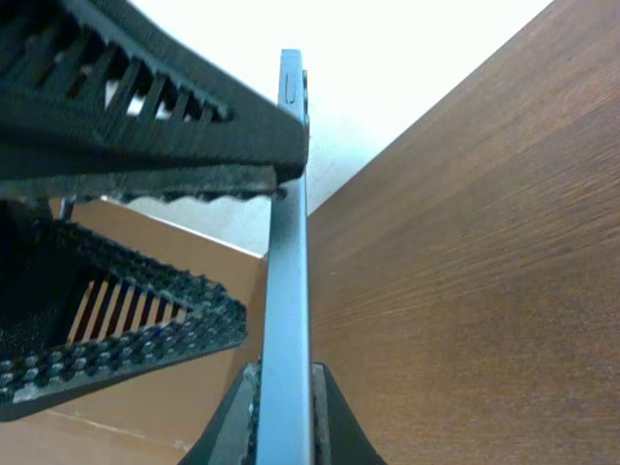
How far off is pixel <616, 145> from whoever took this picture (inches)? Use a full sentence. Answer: Looking through the camera, pixel <616, 145> is about 10.5 inches away.
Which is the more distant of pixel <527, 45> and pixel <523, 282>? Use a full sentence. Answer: In this photo, of pixel <527, 45> and pixel <523, 282>, the more distant one is pixel <527, 45>.
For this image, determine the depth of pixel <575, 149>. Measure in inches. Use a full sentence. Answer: In camera coordinates, pixel <575, 149> has a depth of 11.6 inches.
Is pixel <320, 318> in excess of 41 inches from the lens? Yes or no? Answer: No.
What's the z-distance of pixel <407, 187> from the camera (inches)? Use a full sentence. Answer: The distance between the camera and pixel <407, 187> comes out to 19.3 inches.
